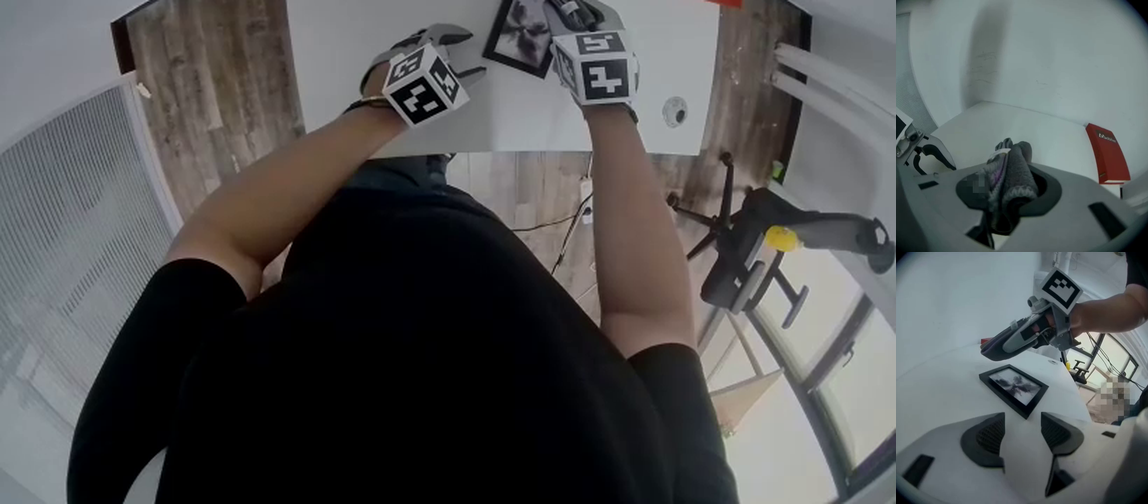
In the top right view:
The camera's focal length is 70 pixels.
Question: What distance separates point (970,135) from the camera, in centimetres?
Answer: 23.3 cm

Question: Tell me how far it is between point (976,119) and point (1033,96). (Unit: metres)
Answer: 0.298 m

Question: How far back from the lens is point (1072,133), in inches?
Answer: 11.2 in

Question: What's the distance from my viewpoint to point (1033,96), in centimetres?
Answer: 35.4 cm

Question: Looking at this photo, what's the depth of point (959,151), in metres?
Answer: 0.176 m

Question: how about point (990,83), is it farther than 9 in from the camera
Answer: Yes

